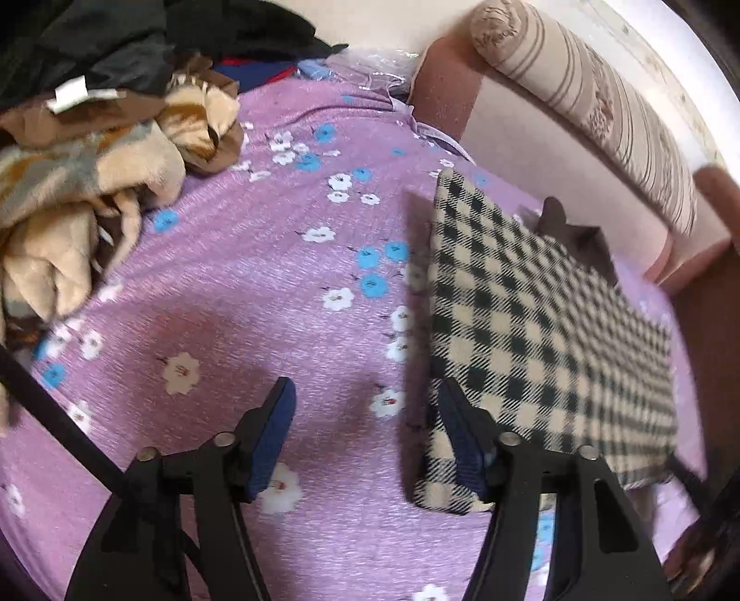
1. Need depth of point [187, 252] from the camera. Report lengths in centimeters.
17.8 cm
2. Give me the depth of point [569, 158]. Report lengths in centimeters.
38.1 cm
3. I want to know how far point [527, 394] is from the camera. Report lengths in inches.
6.6 in
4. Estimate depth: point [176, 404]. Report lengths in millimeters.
128 mm
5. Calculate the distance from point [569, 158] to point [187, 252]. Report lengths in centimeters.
60.4 cm
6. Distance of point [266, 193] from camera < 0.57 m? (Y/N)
Y
